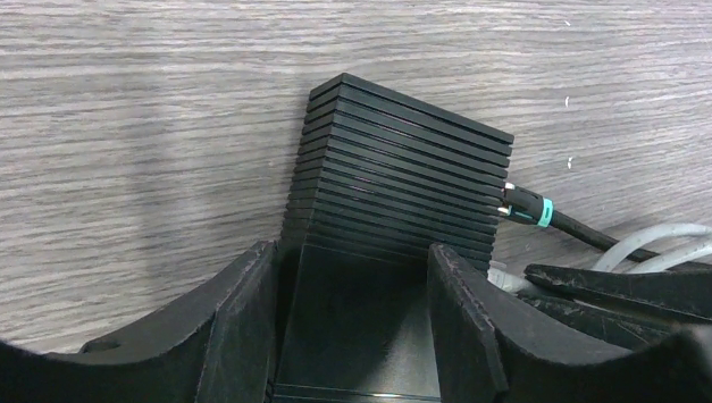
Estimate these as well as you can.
Which is the more faraway one, the spot at column 95, row 333 or the spot at column 495, row 84? Format: JSON
Answer:
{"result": "spot at column 495, row 84"}
How far away from the viewer does the spot at column 136, row 355 sit, in mm? Format: JSON
Answer:
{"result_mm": 65}
At what distance from the camera does the spot at column 479, row 261 appear, in mm? Format: JSON
Answer:
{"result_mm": 158}
